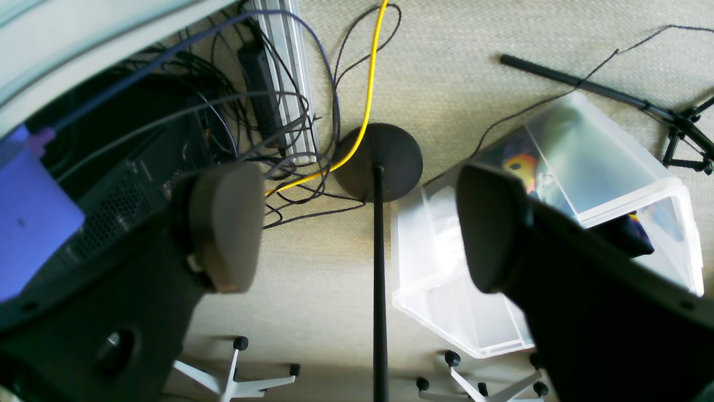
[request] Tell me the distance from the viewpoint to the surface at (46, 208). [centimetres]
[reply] 12.4 cm
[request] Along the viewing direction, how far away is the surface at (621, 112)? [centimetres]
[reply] 66.4 cm
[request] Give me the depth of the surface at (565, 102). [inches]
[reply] 24.4 in
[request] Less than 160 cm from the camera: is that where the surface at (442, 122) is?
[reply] yep
